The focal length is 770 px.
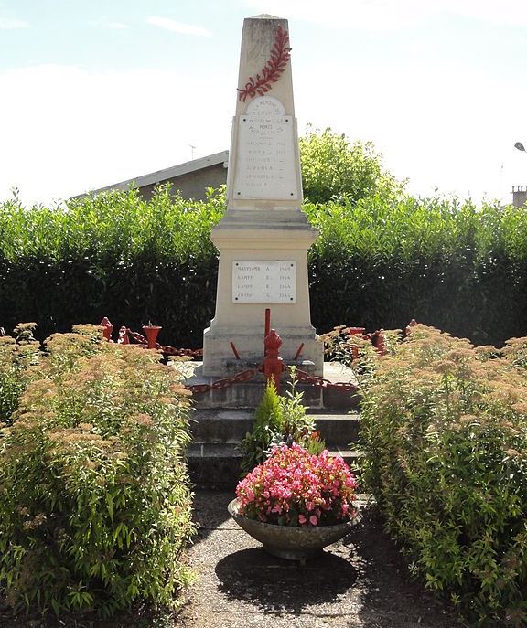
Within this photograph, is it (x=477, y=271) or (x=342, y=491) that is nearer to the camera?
(x=342, y=491)

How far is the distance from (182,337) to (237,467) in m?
4.99

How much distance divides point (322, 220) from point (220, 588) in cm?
796

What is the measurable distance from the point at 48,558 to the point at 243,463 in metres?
2.40

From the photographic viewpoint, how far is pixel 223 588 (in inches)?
176

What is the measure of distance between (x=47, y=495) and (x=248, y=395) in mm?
3486

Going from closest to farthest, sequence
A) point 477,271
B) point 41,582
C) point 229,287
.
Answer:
point 41,582 < point 229,287 < point 477,271

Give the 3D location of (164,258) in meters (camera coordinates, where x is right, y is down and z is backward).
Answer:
(-1.44, -0.81, -11.15)

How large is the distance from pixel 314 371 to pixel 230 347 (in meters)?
0.91

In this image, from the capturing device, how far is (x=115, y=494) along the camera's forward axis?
366cm

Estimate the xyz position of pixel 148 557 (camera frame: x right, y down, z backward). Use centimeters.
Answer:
(-57, 121, -383)

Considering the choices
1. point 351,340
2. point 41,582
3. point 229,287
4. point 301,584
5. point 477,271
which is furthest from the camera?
point 477,271

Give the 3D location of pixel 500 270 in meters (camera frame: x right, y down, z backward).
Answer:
(3.49, -0.65, -11.34)

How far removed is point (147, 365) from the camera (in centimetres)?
458

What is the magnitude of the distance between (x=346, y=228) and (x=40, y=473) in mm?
8303

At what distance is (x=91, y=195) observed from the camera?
13.1 metres

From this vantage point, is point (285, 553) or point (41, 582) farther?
point (285, 553)

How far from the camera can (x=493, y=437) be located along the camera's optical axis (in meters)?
3.96

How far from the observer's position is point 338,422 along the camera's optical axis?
6922mm

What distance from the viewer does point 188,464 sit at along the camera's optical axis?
6367 millimetres

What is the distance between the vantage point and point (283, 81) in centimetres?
811

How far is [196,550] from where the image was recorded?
504 cm

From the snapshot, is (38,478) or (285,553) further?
(285,553)
